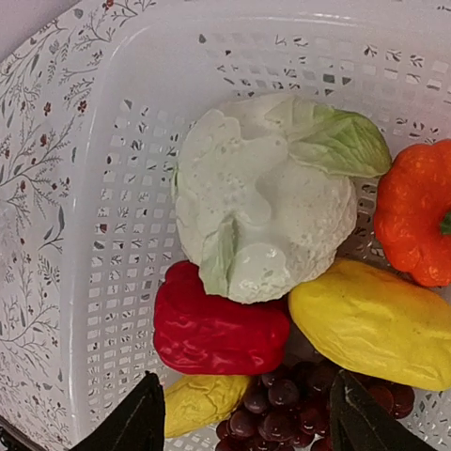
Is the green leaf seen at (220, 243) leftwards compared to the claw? yes
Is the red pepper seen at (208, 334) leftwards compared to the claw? yes
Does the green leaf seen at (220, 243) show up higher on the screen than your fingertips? yes
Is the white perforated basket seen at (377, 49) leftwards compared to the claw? no
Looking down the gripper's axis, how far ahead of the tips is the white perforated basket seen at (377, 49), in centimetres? 8.2
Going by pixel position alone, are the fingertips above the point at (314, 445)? yes
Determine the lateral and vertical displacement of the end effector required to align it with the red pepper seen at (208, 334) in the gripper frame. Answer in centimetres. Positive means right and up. -2.1, -4.5
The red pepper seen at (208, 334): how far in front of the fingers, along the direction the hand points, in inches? 2.8
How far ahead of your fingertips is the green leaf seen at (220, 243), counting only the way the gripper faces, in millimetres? 70
